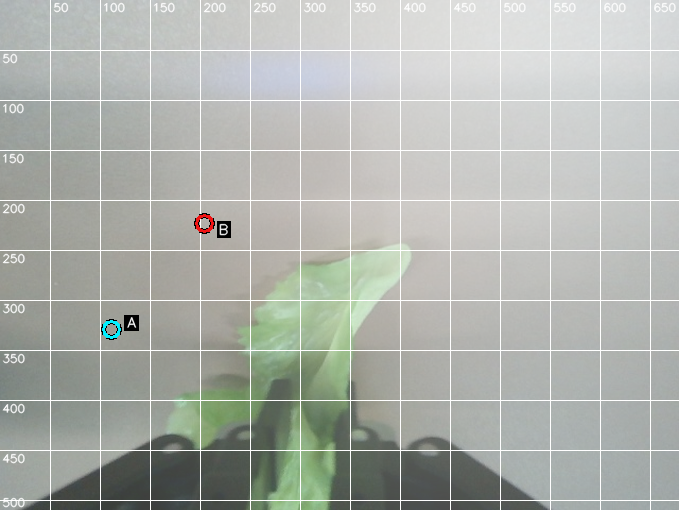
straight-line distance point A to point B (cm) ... 6.0
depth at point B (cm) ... 13.5
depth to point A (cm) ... 15.4
